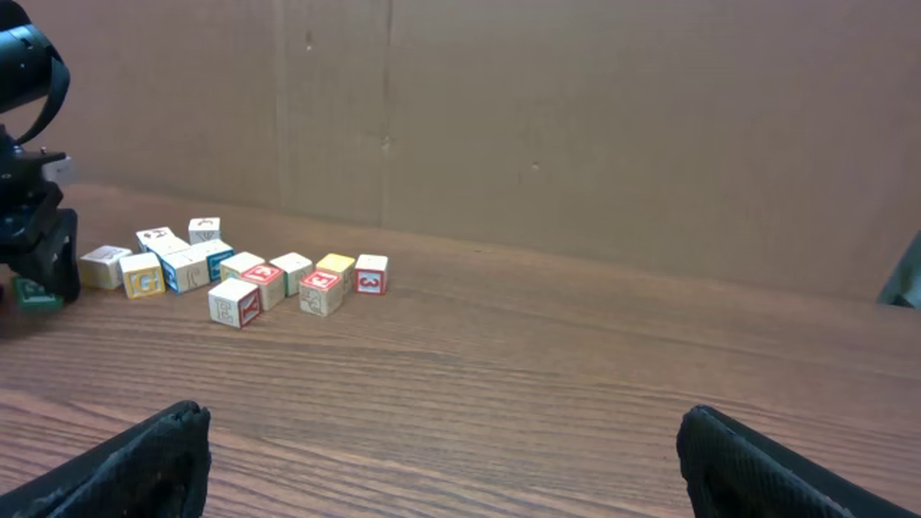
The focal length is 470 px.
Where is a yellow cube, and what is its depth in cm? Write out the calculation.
Position in the image: (141, 272)
Edge pixels: (138, 255), (146, 295)
Apparent span = √((146 − 138)² + (295 − 255)²) = 41 px
Real span ≈ 3.8 cm
Distance = focal length × real span / apparent span = 470 × 3.8 / 41 = 43.6 cm
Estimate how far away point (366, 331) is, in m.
0.424
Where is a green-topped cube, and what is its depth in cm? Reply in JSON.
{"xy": [33, 300], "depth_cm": 40.4}
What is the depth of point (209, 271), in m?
0.459
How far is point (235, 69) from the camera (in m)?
0.586
